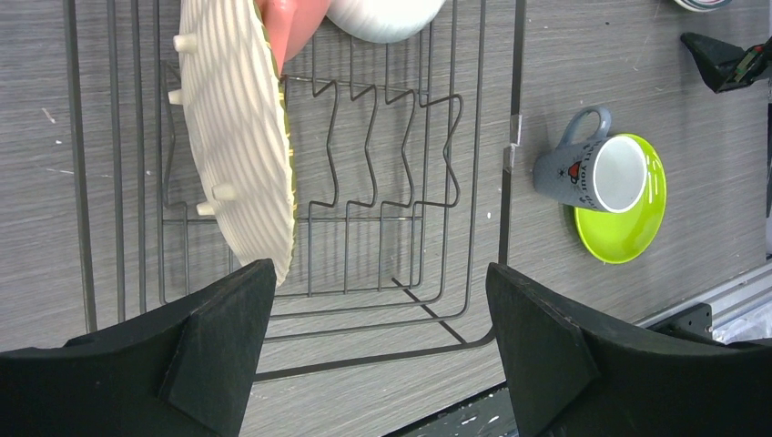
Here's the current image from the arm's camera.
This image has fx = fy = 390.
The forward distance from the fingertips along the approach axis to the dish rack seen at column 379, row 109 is 21.7 centimetres.
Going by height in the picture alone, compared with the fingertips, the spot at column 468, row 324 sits lower.
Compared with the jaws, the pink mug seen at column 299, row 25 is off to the left.
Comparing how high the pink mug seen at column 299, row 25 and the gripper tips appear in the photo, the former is higher.
